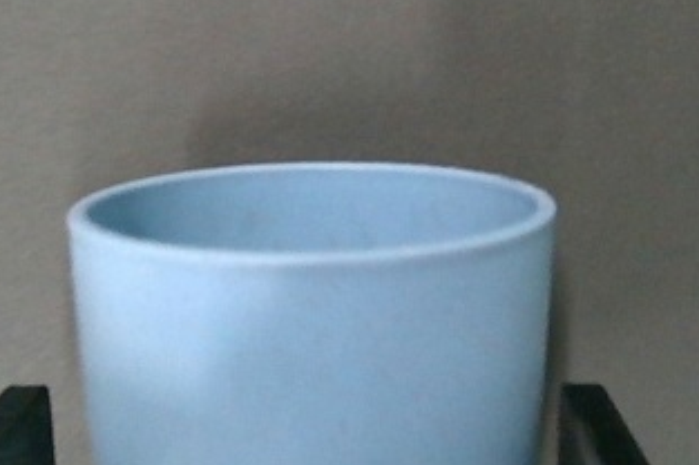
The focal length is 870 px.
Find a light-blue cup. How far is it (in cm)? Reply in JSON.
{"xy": [313, 336], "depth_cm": 11.8}
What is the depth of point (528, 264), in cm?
14.4
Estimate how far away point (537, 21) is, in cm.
18.8
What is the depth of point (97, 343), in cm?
13.4
